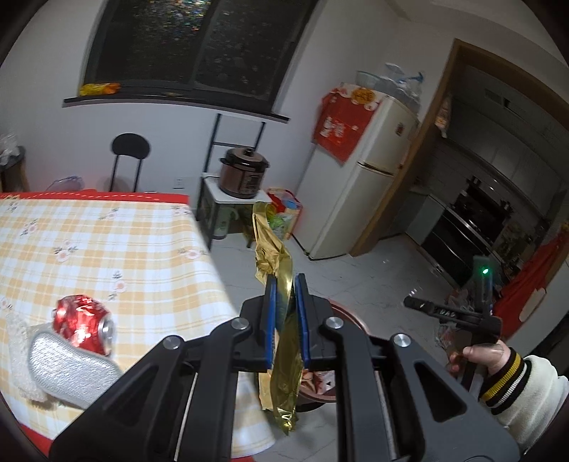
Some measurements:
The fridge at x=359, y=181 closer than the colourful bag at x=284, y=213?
Yes.
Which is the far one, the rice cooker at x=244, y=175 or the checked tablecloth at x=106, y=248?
rice cooker
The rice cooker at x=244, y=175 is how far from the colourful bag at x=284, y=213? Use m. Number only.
0.55
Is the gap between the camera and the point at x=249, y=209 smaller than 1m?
No.
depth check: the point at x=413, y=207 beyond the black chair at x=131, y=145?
Yes.
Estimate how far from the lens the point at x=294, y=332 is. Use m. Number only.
0.10
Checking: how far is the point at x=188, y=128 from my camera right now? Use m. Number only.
1.20
